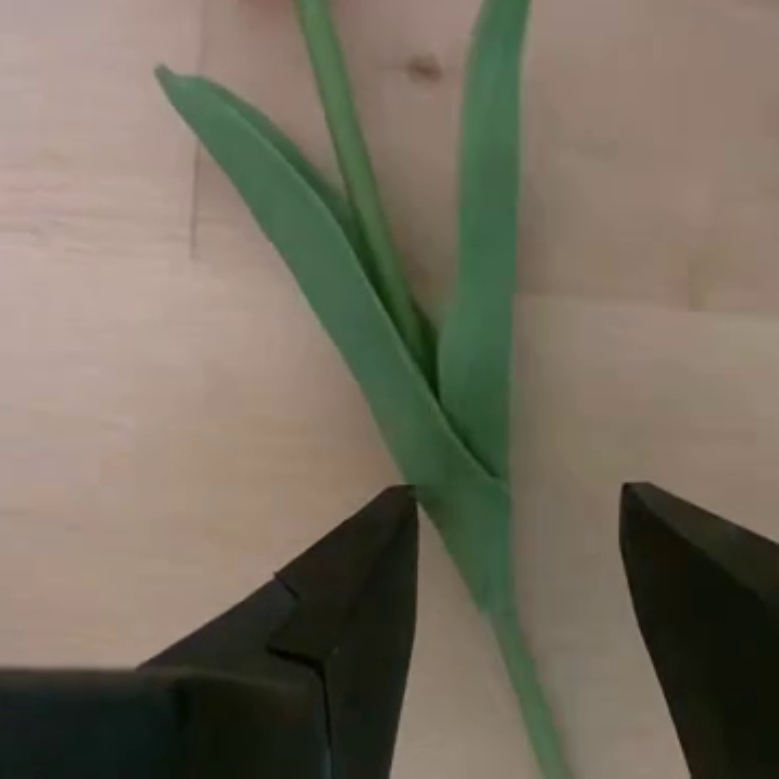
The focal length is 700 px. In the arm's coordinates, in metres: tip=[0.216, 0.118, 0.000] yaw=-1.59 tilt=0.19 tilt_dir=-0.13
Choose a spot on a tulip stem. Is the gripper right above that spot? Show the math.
Tulip stem: pixel (490, 531)
Spot straight below the gripper: (510, 501)
Gap right in the picture ~ -0.004 m
Gap up in the picture ~ -0.005 m
Picture right, in the arm's axes = (cos(yaw), sin(yaw)) = (cos(-1.59), sin(-1.59)) = (-0.019, -1.000)
Picture up, in the arm's axes = (-sin(yaw), cos(yaw)) = (1.000, -0.019)
Move = gap right * picture right + gap up * picture up = -0.004 * (-0.019, -1.000) + (-0.005) * (1.000, -0.019) = (-0.005, 0.004) m
Target = tip + move = (0.216, 0.118) + (-0.005, 0.004) = (0.211, 0.122) m
Length of the move = sqrt((-0.005)**2 + 0.004**2) = 0.006 m
Lined up (within 0.02 m)? 0.006 < 0.02, so yes
